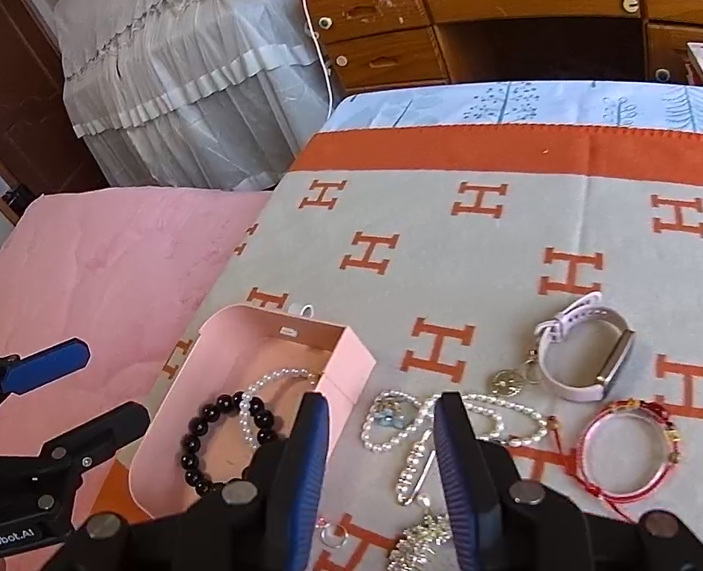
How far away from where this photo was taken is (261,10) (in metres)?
1.094

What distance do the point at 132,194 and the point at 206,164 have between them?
0.617 m

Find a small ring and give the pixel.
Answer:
[334, 534]

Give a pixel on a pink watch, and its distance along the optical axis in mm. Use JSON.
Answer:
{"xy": [581, 362], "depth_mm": 261}

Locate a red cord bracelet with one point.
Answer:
[626,452]

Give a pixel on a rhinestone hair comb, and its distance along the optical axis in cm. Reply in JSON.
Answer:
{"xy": [407, 559], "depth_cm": 23.1}

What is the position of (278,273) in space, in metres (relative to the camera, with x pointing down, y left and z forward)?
(-0.012, 0.070, 0.433)

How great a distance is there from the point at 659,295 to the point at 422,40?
959 millimetres

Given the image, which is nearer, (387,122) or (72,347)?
(72,347)

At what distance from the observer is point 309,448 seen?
0.093 meters

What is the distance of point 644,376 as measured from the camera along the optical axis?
0.236m

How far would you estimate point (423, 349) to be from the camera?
0.317 meters

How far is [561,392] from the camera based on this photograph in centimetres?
24.7

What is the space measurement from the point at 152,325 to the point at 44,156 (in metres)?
2.786

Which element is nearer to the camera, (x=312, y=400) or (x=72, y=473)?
(x=312, y=400)

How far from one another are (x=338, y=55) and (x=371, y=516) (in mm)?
1179

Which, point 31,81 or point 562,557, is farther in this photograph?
point 31,81

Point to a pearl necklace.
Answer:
[499, 415]

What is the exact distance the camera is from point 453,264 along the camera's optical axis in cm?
35.3

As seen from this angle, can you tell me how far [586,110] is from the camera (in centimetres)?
40.4

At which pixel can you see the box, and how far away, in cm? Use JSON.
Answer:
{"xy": [349, 370], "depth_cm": 30.1}

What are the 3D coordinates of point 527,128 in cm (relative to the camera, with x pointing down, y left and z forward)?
(-15.9, -17.5, 41.7)

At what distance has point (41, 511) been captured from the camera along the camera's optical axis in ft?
0.414
